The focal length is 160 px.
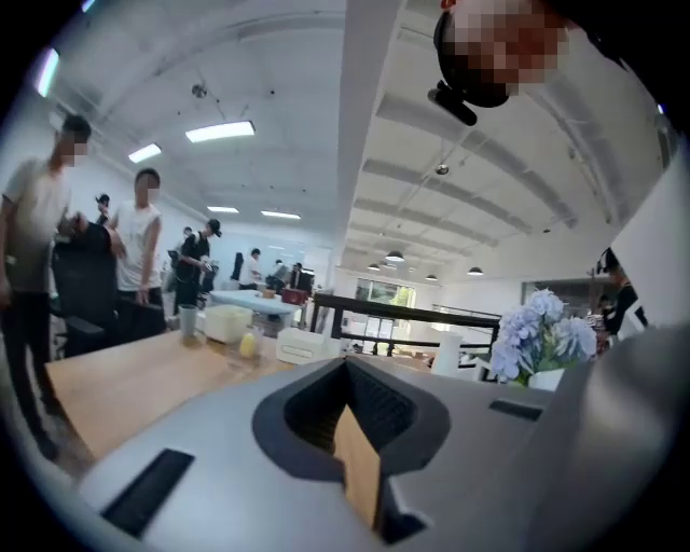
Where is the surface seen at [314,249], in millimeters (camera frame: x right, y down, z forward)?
(-1047, -932, 5683)

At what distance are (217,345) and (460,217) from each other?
5911 mm

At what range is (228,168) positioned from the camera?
3.482 meters

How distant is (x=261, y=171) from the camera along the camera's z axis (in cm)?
372.3

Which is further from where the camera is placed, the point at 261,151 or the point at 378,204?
the point at 378,204

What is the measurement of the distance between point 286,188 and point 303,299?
13.661ft

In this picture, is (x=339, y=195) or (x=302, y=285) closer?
(x=339, y=195)

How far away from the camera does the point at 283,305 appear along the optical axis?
1766mm

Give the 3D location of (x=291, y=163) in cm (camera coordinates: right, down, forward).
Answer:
(-125.3, -271.3, 336.6)

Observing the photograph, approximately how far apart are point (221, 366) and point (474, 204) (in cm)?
509.3

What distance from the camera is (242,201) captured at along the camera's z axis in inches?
205.65

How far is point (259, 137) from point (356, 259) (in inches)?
210.72

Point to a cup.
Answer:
[189, 320]

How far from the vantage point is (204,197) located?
4.553 m

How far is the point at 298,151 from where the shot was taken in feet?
9.685

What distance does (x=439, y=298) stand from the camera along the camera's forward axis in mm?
6130

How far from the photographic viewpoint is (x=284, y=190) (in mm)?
4701

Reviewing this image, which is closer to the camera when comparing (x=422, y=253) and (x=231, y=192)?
(x=231, y=192)
